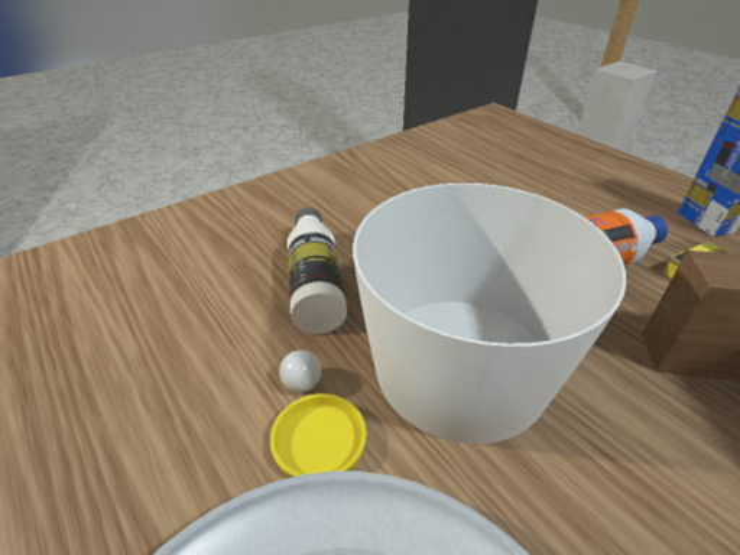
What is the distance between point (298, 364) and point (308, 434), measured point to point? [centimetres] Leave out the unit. 5.2
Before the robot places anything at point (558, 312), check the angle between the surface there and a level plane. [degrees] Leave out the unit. 82
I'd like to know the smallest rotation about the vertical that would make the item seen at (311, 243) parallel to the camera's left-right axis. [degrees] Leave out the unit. 81
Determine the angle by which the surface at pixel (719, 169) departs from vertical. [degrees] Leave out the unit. 0
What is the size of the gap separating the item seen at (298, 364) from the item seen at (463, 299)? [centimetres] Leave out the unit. 4.2
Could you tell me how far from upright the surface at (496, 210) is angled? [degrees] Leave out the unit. 6
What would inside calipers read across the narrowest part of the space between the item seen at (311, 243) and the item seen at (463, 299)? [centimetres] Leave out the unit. 3.0
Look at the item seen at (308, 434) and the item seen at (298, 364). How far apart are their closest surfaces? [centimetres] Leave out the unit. 0.6
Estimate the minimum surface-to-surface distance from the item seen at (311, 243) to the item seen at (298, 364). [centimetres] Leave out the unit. 3.7
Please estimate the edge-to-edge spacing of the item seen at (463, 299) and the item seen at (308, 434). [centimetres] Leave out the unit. 2.6
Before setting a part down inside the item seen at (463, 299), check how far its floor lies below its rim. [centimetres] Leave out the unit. 11.8
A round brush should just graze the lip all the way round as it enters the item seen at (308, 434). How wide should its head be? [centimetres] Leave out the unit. 6.3
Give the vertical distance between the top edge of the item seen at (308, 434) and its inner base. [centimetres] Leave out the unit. 0.9
